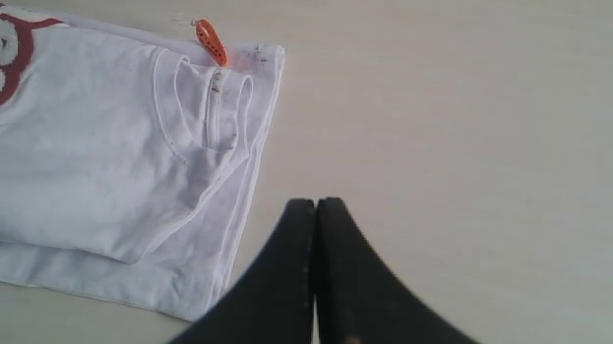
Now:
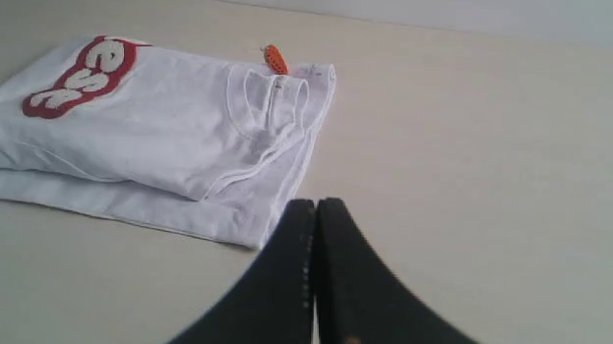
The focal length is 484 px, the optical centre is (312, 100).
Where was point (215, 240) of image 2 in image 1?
[155, 310]
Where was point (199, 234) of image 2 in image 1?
[136, 304]
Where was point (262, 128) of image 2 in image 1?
[199, 145]
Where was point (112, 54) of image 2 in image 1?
[3, 41]
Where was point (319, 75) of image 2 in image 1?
[264, 61]
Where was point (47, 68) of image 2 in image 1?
out of view
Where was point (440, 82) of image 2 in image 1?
[402, 50]
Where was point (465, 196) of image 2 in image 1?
[420, 226]
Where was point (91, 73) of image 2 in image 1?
out of view
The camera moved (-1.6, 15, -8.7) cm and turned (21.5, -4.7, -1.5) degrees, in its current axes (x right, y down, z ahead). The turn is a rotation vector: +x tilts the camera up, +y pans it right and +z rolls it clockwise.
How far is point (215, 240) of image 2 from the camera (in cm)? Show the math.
Match in image 1: (155, 310)
Lens distortion: small
Without the rotation = (155, 310) rotated by (-21.5, 4.7, 1.5) degrees = (151, 566)
Disparity in y = 566 - 240 = 326 px
Pixels from centre = 566 - 100 = 466 px
Depth = (focal length · move down - pixels from centre · move ahead) / disparity = (484 · 15 - 466 · (-8.7)) / 326 = (7260 - (-4054.2)) / 326 = 11314.2 / 326 = 34.7 cm
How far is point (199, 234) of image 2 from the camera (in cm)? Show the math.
Match in image 1: (136, 304)
Lens distortion: small
Without the rotation = (136, 304) rotated by (-21.5, 4.7, 1.5) degrees = (129, 555)
Disparity in y = 555 - 234 = 321 px
Pixels from centre = 555 - 100 = 455 px
Depth = (focal length · move down - pixels from centre · move ahead) / disparity = (484 · 15 - 455 · (-8.7)) / 321 = (7260 - (-3958.5)) / 321 = 11218.5 / 321 = 34.9 cm
